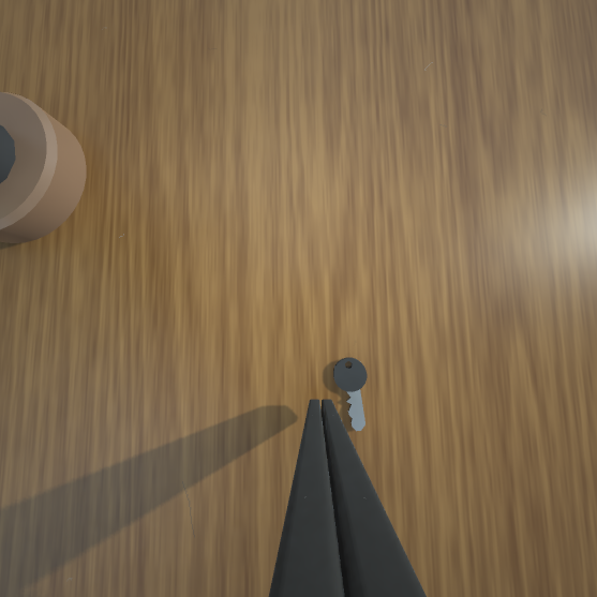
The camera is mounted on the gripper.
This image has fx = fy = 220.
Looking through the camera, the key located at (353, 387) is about 12.6 cm away.
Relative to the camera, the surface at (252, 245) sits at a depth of 13.8 cm.
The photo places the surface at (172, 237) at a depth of 14.1 cm.
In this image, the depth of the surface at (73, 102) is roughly 15.3 cm.
